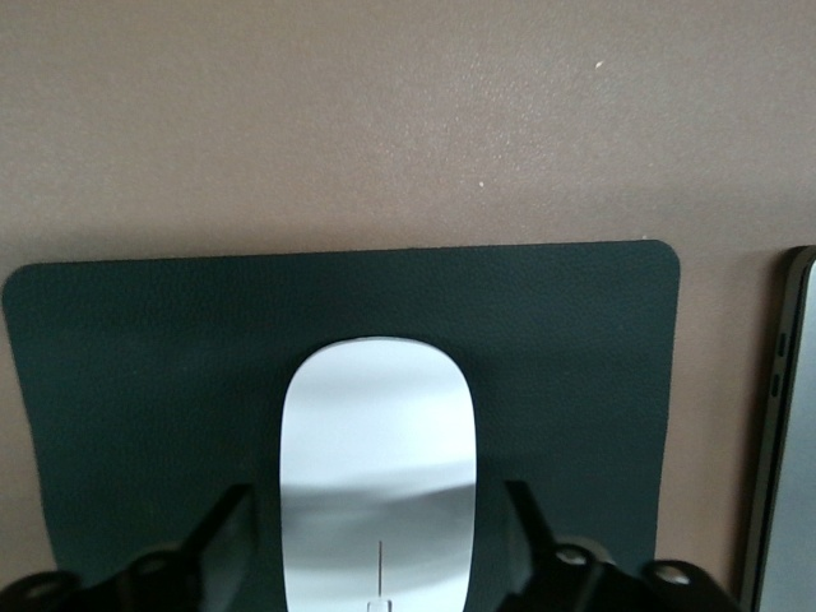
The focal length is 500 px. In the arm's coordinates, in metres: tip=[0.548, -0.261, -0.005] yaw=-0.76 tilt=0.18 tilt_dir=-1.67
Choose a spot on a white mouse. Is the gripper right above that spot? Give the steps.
White mouse: at (380, 459)
Where the gripper would land: (381, 498)
Error right in the picture ≈ 0.001 m
Error up in the picture ≈ 0.020 m
Picture right, in the arm's axes = (cos(yaw), sin(yaw)) = (cos(-0.76), sin(-0.76)) = (0.725, -0.689)
Picture up, in the arm's axes = (-sin(yaw), cos(yaw)) = (0.689, 0.725)
Move = error right · picture right + error up · picture up = 0.001 · (0.725, -0.689) + 0.020 · (0.689, 0.725) = (0.015, 0.014) m
Target = tip + move = (0.548, -0.261) + (0.015, 0.014) = (0.563, -0.247) m
Distance to move = √(0.015² + 0.014²) = 0.021 m
Lined up (within 0.02 m)? 0.021 ≥ 0.02, so no
